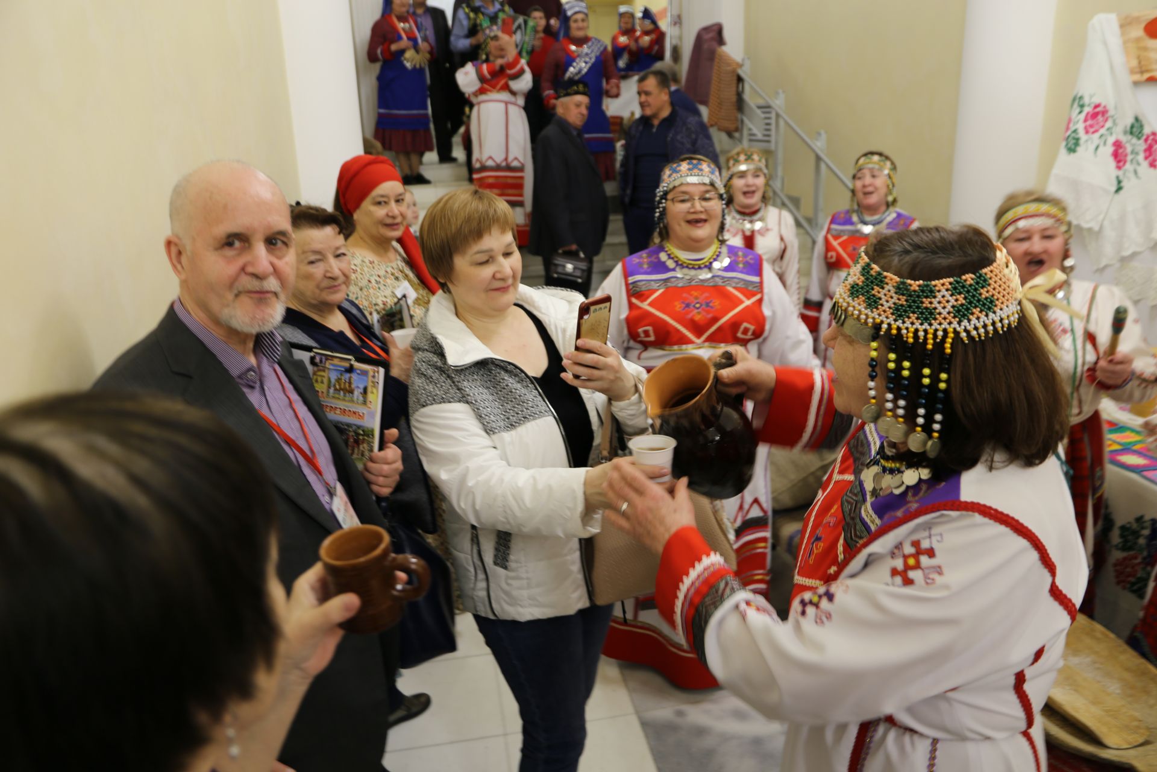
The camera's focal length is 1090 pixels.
Q1. Estimate the real-world distance between the clay jug @ (701,426) and the wooden mug @ (372,575). (in feet) Round it.
A1. Around 2 ft.

Q2. Of the black handbag @ (427,608) and the clay jug, which is a longer way from the camera?
A2. The black handbag.

Q3. What depth does the camera see the wooden mug @ (372,575) at? (in feet) Round it.
A3. Around 4 ft.

Q4. check: width of the beige handbag @ (632,557) < 0.6 ft? Write 1 for yes and 0 for no.
A4. 0

